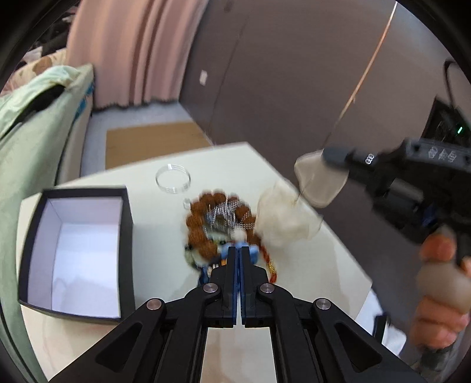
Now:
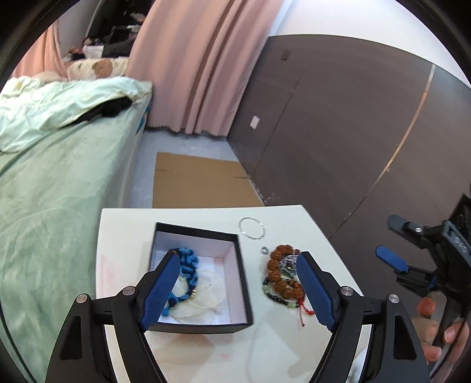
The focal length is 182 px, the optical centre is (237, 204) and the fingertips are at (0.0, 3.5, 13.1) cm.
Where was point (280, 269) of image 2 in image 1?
[205, 225]
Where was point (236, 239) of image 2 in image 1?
[125, 192]
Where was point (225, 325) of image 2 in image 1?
[91, 318]
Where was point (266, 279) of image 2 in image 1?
[188, 242]
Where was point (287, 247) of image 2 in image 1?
[216, 194]
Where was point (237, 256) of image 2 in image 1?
[122, 216]
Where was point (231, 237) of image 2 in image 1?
[118, 191]
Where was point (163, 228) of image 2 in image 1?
[51, 196]
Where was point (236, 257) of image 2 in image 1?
[121, 218]
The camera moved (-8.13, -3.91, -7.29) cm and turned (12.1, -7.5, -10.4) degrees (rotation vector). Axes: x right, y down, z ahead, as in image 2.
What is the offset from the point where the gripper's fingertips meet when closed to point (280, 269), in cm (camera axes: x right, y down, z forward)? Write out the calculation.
Match in image 1: (205, 225)
Lens distortion: small
Without the rotation = (205, 225) rotated by (-12.1, 7.5, 10.4) degrees = (221, 260)
Disparity in x = 221 - 280 = -59 px
Pixels from centre = 221 - 237 = -16 px
Depth = (focal length * move right - pixels from centre * move ahead) / disparity = (182 * (-8.13) - (-16) * (-7.29)) / (-59) = (-1479.66 - 116.64) / (-59) = -1596.3 / (-59) = 27.1 cm
Right of the camera ~ 6.8 cm
Down from the camera ~ 10.2 cm
Offset = (right, down, depth) - fingertips = (6.8, 10.2, 27.1) - (0.0, 3.5, 13.1) = (6.8, 6.7, 14.0) cm
Between the fingers? no
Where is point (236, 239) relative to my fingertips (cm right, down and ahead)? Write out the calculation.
Match in image 1: (125, 192)
Lens distortion: too large to triangulate
Depth by eye ~ 22.6 cm
Right of the camera = (x - centre x) * depth / focal length = (236 - 237) * 22.6 / 182 = -0.1 cm
Down from the camera = (y - centre y) * depth / focal length = (239 - 204) * 22.6 / 182 = 4.3 cm
Offset = (right, down, depth) - fingertips = (-0.1, 4.3, 22.6) - (0.0, 3.5, 13.1) = (-0.1, 0.8, 9.5) cm
Between the fingers? no
